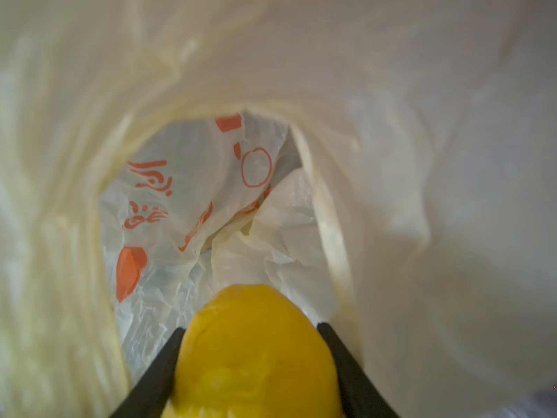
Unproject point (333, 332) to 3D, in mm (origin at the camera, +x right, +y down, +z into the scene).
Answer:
(19, 42, 88)

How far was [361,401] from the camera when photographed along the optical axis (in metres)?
0.07

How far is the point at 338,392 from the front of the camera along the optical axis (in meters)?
0.07

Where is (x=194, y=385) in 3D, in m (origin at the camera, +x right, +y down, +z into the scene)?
(-0.022, 0.043, 0.059)

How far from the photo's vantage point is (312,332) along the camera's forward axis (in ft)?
0.23

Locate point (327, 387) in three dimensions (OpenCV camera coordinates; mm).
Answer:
(13, 46, 67)

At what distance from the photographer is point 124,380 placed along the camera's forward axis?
17.6 cm

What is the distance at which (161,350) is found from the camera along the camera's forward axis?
7.4 cm

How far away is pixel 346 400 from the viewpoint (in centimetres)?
7.0

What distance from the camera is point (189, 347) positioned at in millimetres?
63

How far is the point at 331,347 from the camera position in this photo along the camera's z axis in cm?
8.2

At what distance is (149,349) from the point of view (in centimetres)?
21.6
